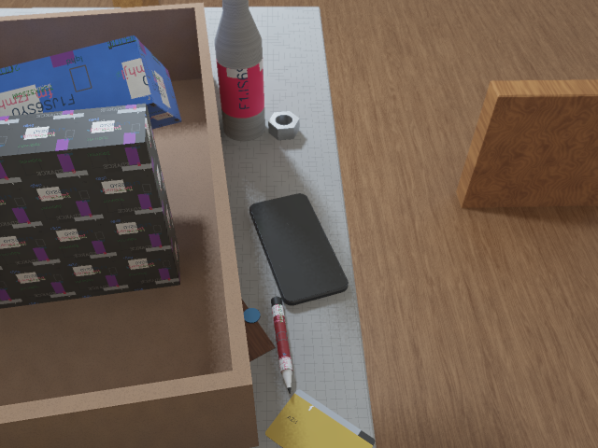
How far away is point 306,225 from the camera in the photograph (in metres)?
0.67

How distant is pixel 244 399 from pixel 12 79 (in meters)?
0.36

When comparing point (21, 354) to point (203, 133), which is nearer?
point (21, 354)

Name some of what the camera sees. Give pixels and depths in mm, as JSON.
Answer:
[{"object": "card", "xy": [314, 427], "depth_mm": 509}, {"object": "nut", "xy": [283, 125], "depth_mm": 775}]

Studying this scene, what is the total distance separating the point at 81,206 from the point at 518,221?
1602 millimetres

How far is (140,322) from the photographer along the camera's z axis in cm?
57.9

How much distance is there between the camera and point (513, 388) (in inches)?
56.19

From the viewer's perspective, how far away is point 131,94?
52.5 cm

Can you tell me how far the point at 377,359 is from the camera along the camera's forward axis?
58.17 inches

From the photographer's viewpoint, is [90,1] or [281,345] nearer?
[281,345]

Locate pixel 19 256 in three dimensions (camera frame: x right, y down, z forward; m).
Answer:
(-0.269, 0.031, 0.536)

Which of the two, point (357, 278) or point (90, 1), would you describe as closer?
point (357, 278)

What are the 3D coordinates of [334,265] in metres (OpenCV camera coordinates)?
(0.039, 0.047, 0.626)

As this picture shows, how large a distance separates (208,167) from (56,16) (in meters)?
0.30

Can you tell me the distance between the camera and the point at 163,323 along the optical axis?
57.8cm

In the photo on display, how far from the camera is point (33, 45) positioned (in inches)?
31.28

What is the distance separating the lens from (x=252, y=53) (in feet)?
2.26

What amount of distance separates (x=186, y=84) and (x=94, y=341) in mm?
456
